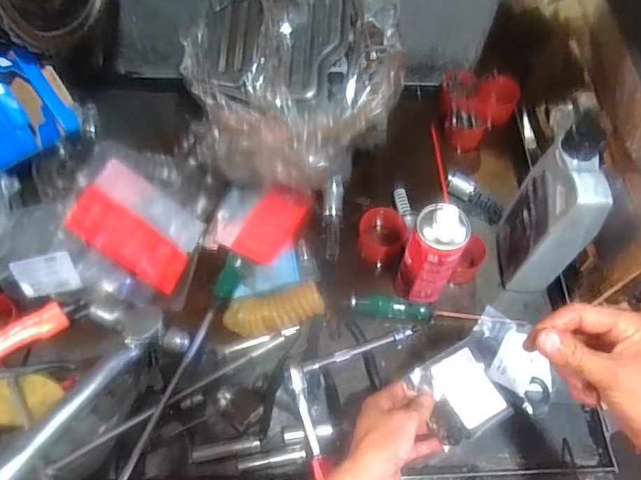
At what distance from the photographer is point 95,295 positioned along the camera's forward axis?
67.8cm

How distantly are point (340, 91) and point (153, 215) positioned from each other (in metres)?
0.30

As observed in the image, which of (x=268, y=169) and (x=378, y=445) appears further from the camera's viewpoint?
(x=268, y=169)

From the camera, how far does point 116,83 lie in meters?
0.90

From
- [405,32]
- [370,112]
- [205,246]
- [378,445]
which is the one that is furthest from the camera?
[405,32]

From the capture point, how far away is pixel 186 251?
0.73 m

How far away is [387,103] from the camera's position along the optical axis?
65.6cm

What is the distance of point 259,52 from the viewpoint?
64.2 centimetres

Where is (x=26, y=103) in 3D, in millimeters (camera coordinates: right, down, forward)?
(-378, -175, 688)

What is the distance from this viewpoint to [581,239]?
59.7 centimetres

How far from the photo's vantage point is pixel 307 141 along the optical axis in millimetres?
637

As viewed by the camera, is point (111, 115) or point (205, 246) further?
point (111, 115)

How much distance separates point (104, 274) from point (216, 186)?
0.732ft

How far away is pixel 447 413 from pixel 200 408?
29.5 cm

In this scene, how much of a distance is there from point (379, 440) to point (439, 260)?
223 mm

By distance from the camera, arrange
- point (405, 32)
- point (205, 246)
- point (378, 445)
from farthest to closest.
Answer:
point (405, 32)
point (205, 246)
point (378, 445)

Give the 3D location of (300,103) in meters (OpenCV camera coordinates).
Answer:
(-0.024, -0.162, 0.626)

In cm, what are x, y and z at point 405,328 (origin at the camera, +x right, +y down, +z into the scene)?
(11.4, 12.0, 68.2)

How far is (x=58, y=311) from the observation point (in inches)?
26.19

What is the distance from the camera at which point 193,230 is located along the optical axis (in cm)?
75.2

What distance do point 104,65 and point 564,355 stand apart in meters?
0.83

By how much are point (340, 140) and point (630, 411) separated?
436 mm
